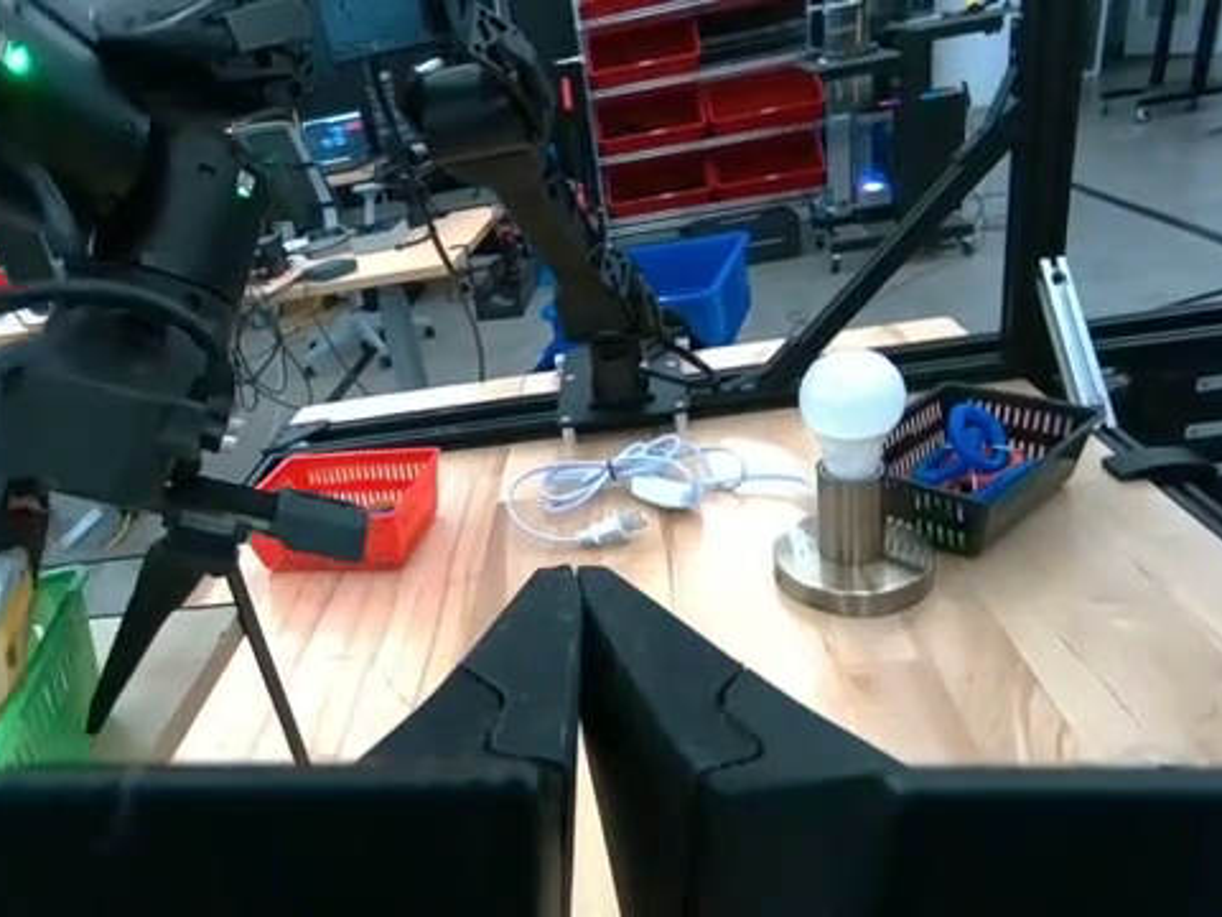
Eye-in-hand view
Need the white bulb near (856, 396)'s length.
3.1 inches
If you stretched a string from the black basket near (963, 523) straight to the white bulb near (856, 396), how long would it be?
5.0 inches
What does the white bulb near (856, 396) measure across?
2.2 inches
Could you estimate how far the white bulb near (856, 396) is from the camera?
18.6 inches
